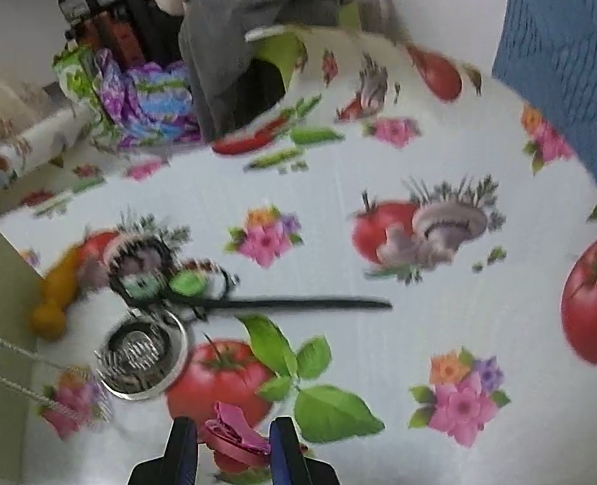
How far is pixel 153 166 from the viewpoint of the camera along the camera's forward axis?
38.4 cm

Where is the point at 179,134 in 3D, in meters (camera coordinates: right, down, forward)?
(-0.362, -0.357, 1.208)

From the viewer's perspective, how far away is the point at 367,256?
27.7cm

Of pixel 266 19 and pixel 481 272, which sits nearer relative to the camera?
pixel 481 272

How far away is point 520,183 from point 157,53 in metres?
1.516

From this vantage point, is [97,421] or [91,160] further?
[91,160]

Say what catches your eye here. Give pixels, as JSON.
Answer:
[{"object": "thin silvery chain", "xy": [22, 389]}, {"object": "small pink clip", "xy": [235, 436]}]

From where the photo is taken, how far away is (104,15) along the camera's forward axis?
128.2cm

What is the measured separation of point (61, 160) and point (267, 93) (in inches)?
16.77

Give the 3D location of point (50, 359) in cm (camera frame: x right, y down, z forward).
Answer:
(-18.0, 8.0, 24.1)

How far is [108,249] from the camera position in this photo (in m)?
0.308

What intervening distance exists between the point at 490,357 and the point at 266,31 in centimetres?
49.5

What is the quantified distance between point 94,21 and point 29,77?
1.038 meters

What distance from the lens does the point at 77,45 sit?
1.331 meters

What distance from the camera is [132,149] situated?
4.144 ft

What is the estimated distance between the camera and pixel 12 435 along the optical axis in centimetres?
19.1

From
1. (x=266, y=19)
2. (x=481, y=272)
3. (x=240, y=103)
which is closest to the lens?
(x=481, y=272)

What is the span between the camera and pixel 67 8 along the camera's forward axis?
3.974ft
